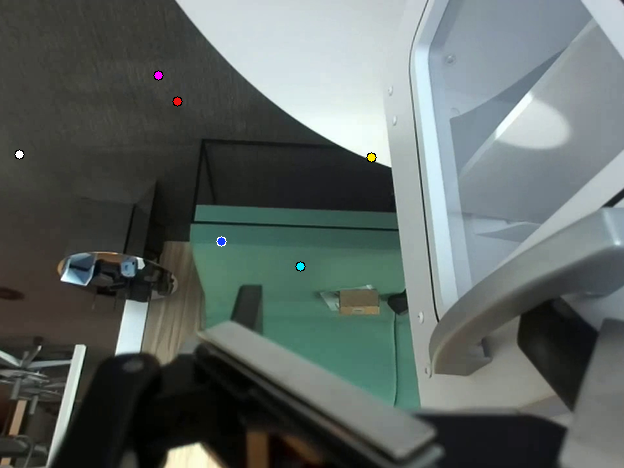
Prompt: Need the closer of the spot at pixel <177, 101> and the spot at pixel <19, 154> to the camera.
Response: The spot at pixel <177, 101>

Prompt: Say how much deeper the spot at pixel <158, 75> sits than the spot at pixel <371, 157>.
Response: About 2.7 feet

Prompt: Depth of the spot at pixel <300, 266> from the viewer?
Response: About 5.3 feet

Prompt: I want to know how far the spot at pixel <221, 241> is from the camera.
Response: About 4.9 feet

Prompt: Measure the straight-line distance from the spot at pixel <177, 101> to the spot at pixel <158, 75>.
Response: About 0.4 feet

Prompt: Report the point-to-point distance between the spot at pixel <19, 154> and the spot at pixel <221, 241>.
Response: About 3.0 feet

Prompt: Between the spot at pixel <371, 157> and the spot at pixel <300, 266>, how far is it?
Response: About 3.4 feet

